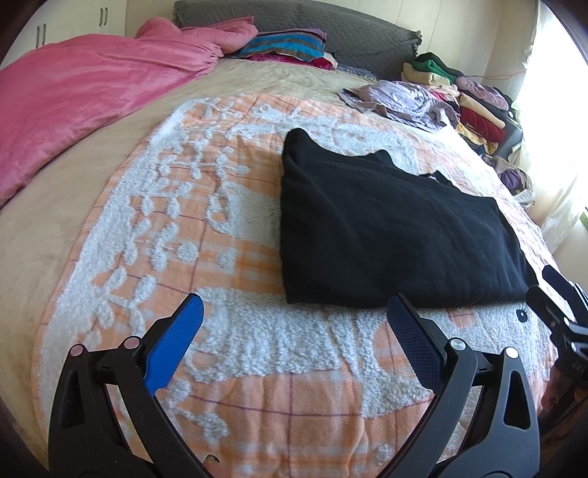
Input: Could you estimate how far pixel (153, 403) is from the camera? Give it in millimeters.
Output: about 39 mm
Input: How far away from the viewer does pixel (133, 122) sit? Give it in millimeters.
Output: about 372 mm
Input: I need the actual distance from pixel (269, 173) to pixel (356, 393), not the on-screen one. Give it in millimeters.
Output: about 245 mm
